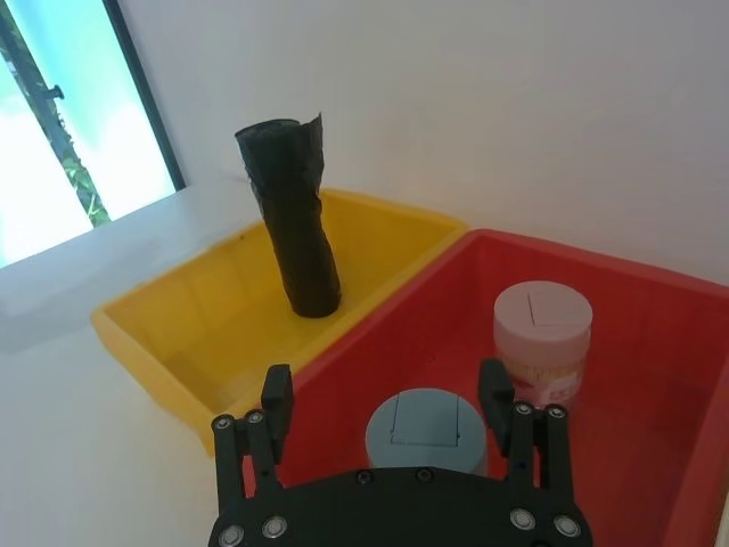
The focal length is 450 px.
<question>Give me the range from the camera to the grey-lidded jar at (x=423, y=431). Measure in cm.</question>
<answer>Roughly 18.6 centimetres.</answer>
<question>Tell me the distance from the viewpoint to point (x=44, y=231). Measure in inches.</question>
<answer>Roughly 79.7 inches.</answer>
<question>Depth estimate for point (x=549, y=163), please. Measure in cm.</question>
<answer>Estimated at 36.6 centimetres.</answer>
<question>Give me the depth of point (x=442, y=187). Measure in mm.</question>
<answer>The camera is 453 millimetres from point (x=442, y=187).</answer>
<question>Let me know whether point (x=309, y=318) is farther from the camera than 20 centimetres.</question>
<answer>yep</answer>
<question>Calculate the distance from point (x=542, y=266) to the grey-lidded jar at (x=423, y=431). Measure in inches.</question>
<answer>It comes to 6.9 inches.</answer>
